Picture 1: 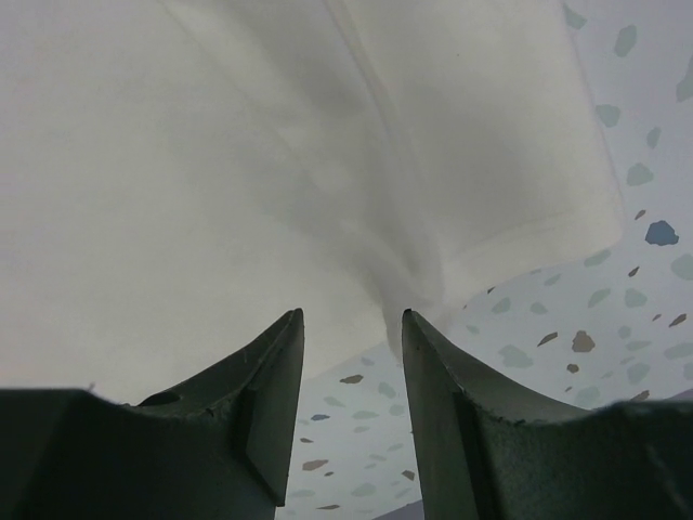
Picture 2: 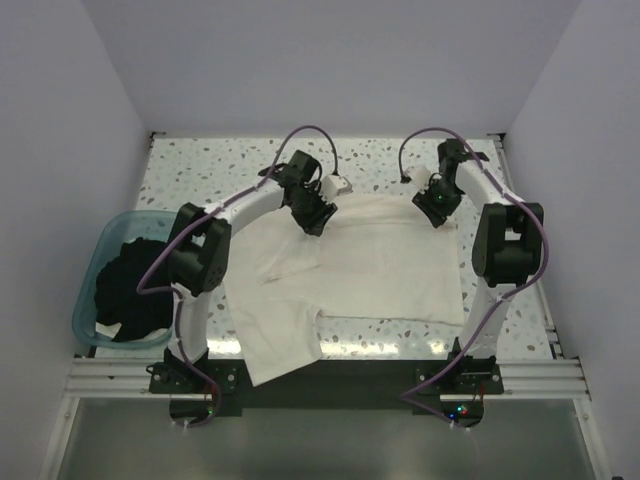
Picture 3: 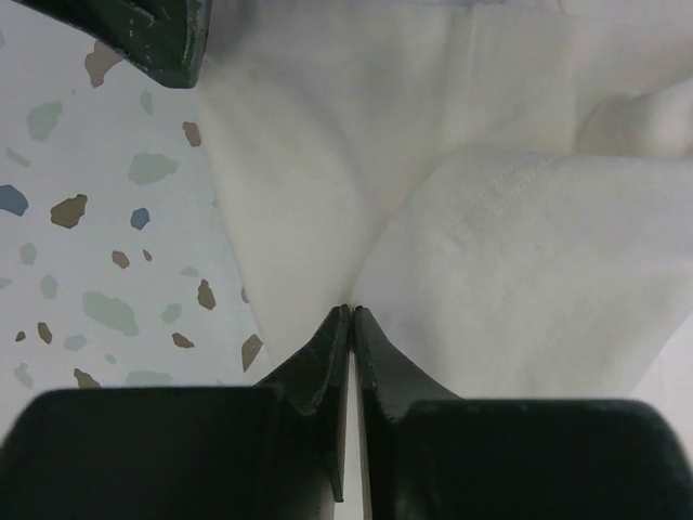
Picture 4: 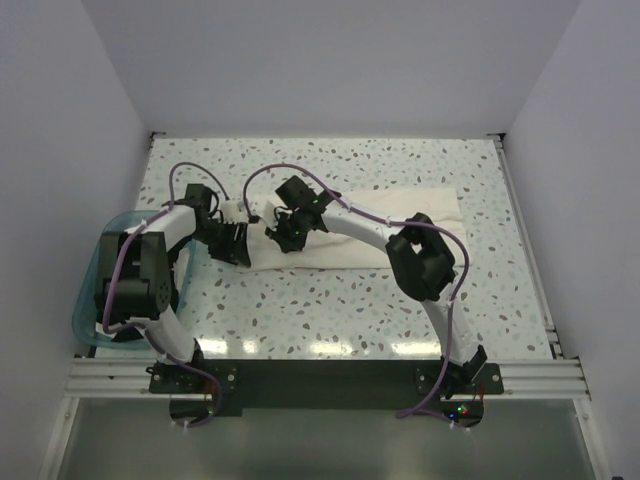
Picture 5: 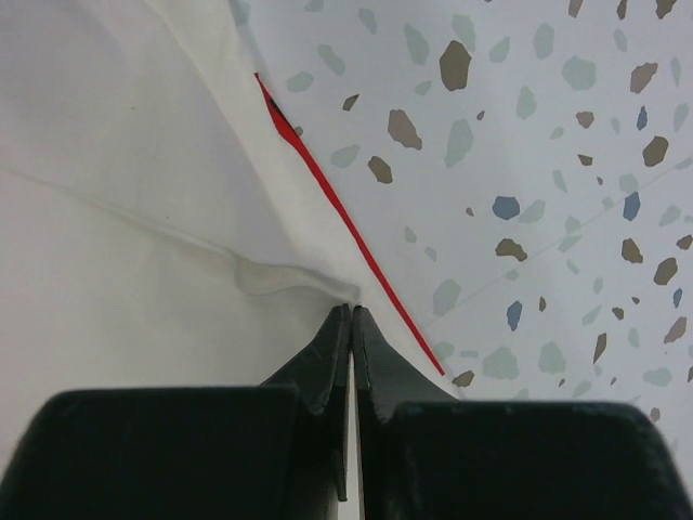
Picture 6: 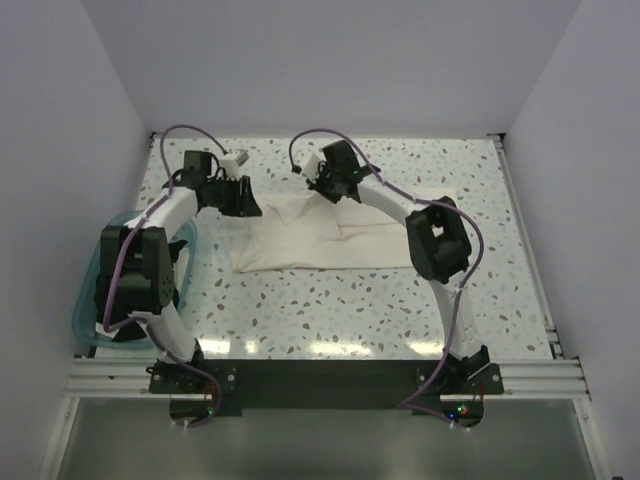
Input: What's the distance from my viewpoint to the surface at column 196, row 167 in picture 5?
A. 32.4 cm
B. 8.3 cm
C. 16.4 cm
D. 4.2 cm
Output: C
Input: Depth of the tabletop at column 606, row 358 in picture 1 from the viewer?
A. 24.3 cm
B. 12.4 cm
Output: A
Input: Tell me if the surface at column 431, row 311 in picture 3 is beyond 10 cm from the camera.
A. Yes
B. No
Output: A
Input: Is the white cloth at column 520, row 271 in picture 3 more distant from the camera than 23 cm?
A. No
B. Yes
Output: A
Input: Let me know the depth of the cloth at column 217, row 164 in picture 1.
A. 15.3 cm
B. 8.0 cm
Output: A
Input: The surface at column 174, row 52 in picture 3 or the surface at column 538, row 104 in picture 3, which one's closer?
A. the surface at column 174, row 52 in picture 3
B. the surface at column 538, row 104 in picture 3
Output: A
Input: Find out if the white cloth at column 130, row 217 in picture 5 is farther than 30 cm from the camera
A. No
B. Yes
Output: A
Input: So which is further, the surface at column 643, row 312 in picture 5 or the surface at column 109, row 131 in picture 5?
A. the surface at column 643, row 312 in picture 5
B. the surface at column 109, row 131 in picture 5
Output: A
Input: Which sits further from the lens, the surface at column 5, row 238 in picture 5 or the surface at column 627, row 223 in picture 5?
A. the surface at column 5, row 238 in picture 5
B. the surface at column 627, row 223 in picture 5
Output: B
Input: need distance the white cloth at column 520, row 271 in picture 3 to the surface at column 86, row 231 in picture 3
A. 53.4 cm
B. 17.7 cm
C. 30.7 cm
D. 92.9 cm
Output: B
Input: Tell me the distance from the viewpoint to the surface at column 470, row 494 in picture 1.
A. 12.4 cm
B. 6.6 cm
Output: B
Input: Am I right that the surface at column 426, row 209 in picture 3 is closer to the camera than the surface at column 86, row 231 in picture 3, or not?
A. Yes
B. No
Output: A
